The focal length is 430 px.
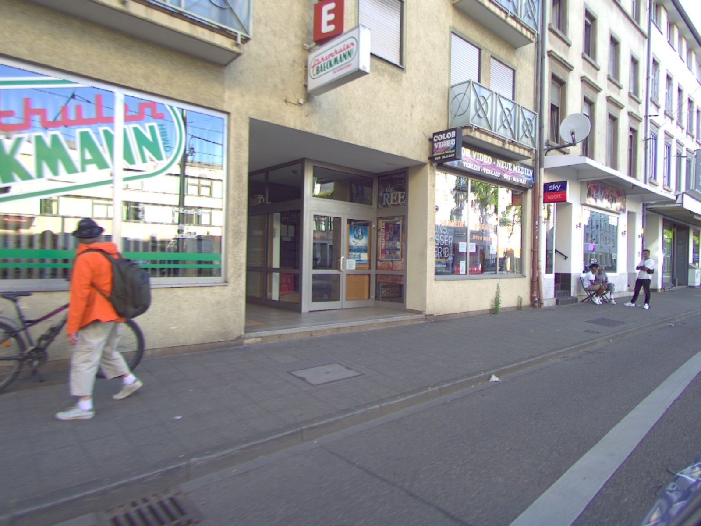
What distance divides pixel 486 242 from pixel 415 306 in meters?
3.26

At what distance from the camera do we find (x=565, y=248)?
46.7ft

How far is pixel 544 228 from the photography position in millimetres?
12457

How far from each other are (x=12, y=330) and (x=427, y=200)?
23.5ft

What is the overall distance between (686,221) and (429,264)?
73.2 ft

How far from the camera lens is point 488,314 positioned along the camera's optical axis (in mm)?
10137

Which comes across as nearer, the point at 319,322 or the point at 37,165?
the point at 37,165

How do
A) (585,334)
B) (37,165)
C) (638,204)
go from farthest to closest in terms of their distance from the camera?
1. (638,204)
2. (585,334)
3. (37,165)

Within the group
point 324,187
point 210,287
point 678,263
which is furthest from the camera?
point 678,263

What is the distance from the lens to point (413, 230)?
9.33 meters

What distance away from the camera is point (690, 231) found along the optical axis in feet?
82.5

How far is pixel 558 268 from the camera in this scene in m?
14.4

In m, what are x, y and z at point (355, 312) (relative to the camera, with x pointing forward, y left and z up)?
(8.59, -0.11, -0.93)

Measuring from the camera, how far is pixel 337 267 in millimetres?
9276

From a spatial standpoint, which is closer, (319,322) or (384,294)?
(319,322)

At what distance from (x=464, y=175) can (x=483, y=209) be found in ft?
4.22

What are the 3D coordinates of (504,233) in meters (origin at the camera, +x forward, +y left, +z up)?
(11.87, -4.18, 0.77)

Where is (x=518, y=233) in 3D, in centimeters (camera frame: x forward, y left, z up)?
(1218, -466, 78)

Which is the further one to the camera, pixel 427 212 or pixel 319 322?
pixel 427 212

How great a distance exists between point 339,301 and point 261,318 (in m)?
2.28

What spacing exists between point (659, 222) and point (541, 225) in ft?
41.9

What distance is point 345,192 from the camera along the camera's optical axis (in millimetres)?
13257

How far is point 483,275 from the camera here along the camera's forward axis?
10404 millimetres
